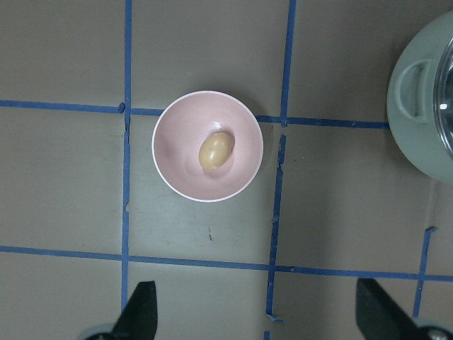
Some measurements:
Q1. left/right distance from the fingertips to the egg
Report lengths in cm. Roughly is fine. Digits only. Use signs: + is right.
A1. -3

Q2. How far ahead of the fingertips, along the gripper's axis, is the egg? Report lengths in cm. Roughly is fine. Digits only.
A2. 31

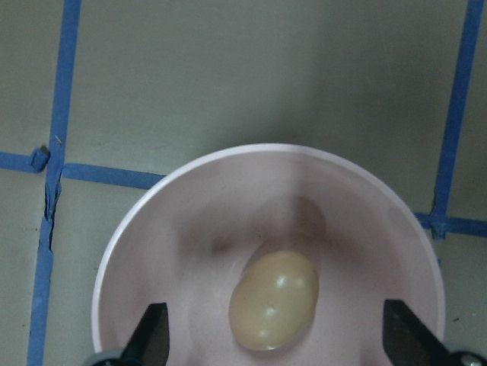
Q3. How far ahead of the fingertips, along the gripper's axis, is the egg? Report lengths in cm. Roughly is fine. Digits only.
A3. 2

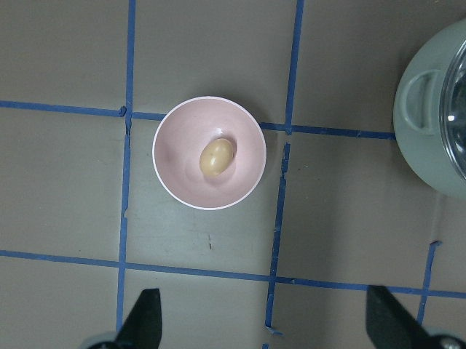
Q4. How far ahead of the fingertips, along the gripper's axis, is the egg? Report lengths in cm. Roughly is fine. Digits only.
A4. 31

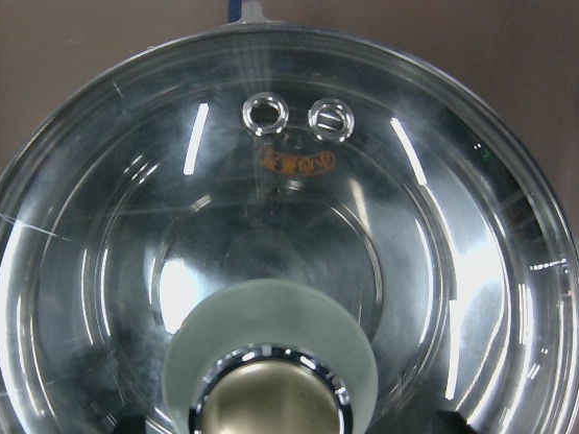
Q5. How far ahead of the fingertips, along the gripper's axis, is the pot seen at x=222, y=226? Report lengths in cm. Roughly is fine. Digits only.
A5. 13

